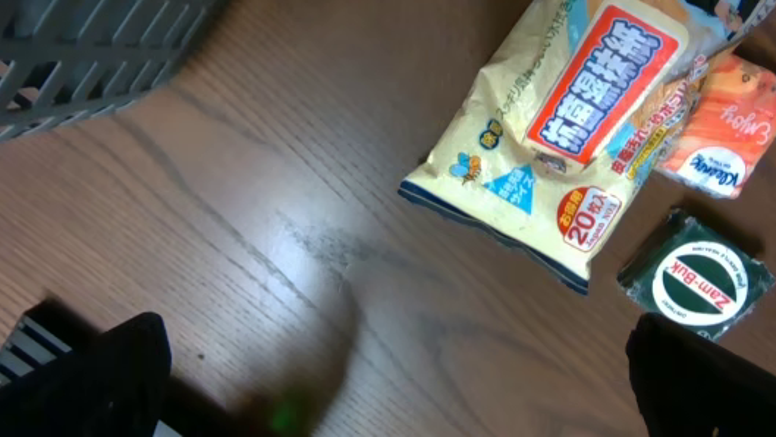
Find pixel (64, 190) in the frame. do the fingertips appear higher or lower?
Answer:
lower
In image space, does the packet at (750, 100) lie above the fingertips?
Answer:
yes
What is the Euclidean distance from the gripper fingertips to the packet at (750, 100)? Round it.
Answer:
about 27 centimetres
